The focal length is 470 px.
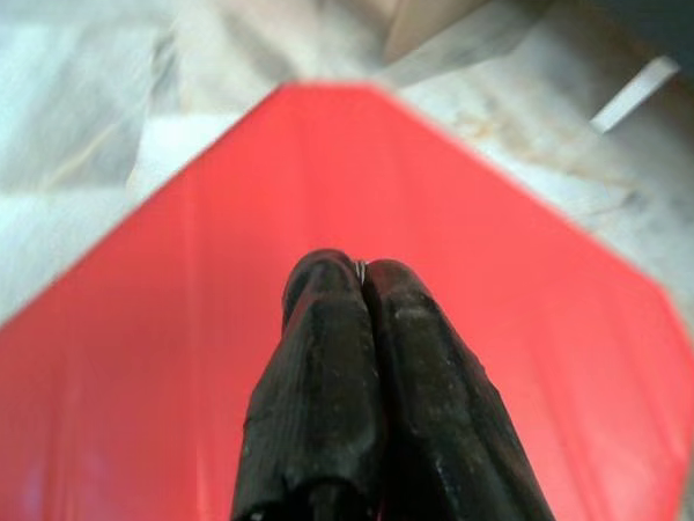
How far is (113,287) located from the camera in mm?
181

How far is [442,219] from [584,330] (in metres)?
0.085

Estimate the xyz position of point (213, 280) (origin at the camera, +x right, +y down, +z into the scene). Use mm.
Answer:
(-55, 8, 189)

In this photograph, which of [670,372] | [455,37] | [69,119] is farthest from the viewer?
[455,37]

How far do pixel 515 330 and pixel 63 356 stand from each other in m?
0.186

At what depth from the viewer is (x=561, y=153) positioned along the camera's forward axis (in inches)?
34.18

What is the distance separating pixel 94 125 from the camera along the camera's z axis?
0.689 meters

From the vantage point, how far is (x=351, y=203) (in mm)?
218

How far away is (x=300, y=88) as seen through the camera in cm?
23.9

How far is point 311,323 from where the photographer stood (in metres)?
0.064

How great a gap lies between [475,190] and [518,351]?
83 mm

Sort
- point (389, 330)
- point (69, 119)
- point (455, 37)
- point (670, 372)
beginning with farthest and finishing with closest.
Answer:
point (455, 37) > point (69, 119) > point (670, 372) > point (389, 330)

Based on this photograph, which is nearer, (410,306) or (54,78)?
(410,306)

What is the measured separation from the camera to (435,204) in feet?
0.747

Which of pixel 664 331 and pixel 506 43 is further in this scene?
pixel 506 43

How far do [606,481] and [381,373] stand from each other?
180 millimetres

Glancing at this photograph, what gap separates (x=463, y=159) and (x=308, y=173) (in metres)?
0.085

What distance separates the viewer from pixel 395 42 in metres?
0.806

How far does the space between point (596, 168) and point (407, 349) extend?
95.5 cm

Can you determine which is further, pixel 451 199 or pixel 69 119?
pixel 69 119

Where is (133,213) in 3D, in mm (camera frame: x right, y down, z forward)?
(-91, -20, 194)

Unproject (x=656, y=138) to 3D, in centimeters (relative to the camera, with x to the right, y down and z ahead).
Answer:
(64.4, -25.4, 94.5)

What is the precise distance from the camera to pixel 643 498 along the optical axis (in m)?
0.191
